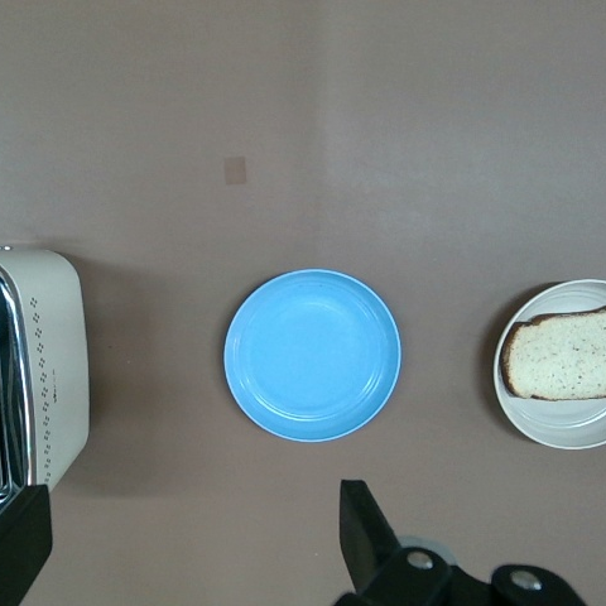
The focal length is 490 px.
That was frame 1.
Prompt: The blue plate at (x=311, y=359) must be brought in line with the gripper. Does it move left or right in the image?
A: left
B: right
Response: A

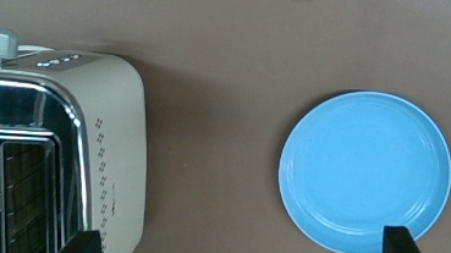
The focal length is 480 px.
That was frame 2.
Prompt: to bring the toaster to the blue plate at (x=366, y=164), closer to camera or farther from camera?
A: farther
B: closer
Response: A

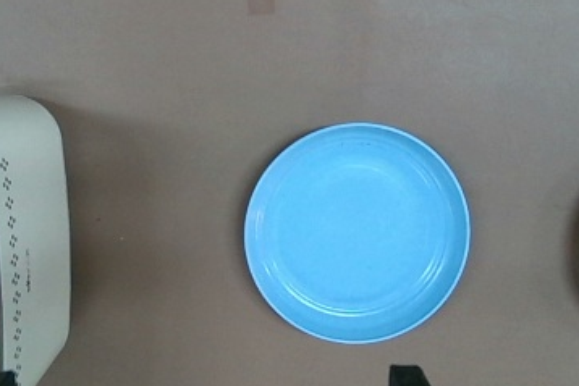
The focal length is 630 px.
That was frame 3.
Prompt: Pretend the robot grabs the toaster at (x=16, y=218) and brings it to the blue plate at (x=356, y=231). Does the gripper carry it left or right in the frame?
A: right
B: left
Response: A

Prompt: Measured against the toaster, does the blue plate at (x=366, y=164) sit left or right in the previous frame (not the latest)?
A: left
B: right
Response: B

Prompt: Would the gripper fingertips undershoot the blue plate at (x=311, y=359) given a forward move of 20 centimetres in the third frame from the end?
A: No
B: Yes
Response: B

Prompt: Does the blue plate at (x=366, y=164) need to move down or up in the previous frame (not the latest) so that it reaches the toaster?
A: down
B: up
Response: B

